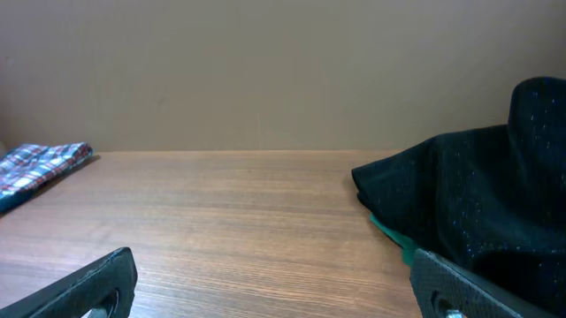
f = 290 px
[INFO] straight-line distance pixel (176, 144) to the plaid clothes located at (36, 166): 296 mm
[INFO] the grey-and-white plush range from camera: grey-and-white plush not visible
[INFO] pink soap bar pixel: pink soap bar not visible
